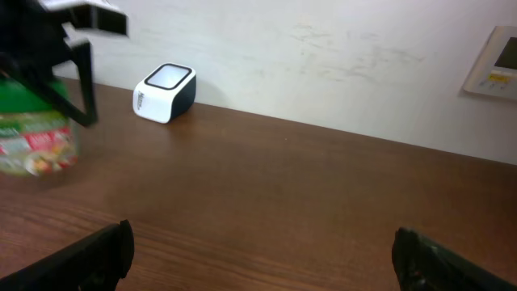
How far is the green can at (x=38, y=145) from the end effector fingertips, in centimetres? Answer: 27
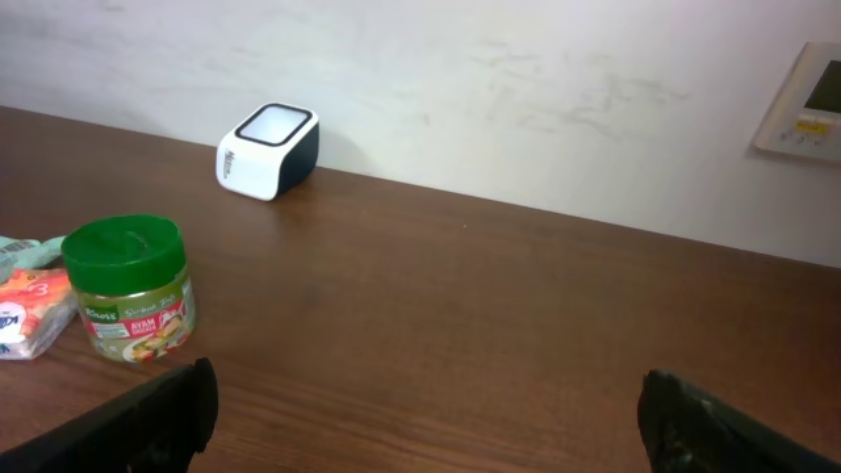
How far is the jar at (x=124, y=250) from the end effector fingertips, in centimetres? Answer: 25
